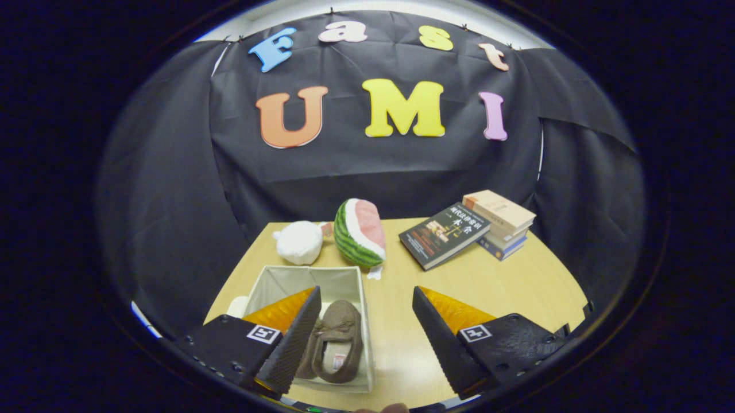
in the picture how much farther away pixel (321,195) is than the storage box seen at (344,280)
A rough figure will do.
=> Compared with the storage box seen at (344,280), pixel (321,195) is farther from the lens by 47 cm.
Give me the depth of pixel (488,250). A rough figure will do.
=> Pixel (488,250) is at a depth of 53 cm.
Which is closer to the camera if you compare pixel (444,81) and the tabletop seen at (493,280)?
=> Of the two, pixel (444,81) and the tabletop seen at (493,280), the one nearest the camera is the tabletop seen at (493,280).
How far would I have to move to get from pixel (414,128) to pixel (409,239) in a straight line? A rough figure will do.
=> The actual distance between pixel (414,128) and pixel (409,239) is close to 52 cm.
